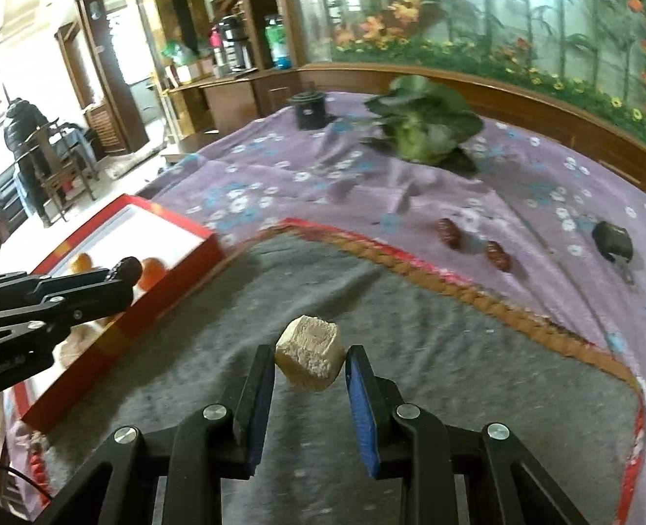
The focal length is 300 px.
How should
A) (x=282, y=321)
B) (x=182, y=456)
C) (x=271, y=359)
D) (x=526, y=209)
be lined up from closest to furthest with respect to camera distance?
(x=182, y=456) < (x=271, y=359) < (x=282, y=321) < (x=526, y=209)

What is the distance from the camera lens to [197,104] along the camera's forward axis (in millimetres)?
1861

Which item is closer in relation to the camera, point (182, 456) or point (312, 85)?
point (182, 456)

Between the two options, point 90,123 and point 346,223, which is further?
point 90,123

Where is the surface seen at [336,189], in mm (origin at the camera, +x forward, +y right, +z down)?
(341, 16, -84)

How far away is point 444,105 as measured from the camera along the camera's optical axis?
0.303 m

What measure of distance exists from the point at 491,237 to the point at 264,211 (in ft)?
0.781

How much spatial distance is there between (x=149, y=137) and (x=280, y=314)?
12.964 feet

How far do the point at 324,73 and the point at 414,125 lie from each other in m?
1.147

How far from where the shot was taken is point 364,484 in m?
0.133

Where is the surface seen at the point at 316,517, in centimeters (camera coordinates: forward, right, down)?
(12.0, -0.1, 13.7)

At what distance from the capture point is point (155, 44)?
1.476 m

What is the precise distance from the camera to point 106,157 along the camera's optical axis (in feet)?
10.581

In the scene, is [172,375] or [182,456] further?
[172,375]

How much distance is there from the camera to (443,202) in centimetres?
29.7

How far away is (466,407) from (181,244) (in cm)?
30.2

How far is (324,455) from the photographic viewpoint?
147mm

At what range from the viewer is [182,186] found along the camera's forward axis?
41.7cm

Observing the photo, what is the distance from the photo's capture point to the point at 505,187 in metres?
0.323

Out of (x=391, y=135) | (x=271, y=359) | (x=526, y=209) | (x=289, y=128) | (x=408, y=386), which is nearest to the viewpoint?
(x=271, y=359)

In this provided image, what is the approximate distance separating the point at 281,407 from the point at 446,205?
246mm

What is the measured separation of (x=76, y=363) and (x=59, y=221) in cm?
319.8

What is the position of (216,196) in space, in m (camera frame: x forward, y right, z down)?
(0.371, -0.139, -0.088)
